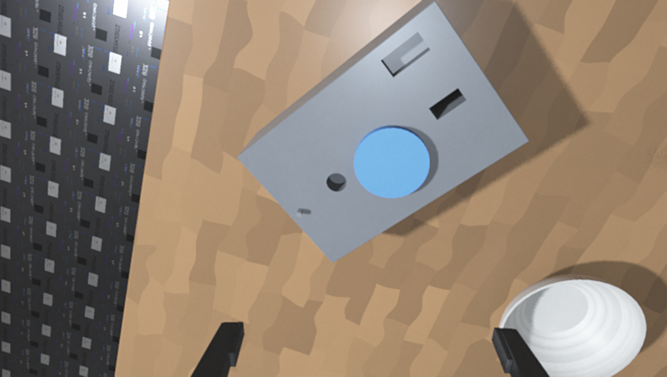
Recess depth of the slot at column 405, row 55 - 1.3 centimetres
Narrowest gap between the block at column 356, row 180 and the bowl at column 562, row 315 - 12.5 centimetres
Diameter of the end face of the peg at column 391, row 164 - 5.1 centimetres
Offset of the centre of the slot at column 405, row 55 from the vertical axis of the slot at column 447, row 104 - 4.2 centimetres
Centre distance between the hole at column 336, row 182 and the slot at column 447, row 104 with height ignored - 9.4 centimetres
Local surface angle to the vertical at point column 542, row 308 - 90°
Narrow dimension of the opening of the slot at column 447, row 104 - 1.0 centimetres
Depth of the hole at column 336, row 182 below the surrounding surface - 1.5 centimetres
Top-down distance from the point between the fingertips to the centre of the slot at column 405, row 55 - 6.2 centimetres
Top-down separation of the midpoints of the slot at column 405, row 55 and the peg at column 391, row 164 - 7.2 centimetres
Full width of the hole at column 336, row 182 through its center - 1.5 centimetres
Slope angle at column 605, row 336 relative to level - 45°
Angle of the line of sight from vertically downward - 25°
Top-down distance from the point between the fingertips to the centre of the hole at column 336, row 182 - 4.1 centimetres
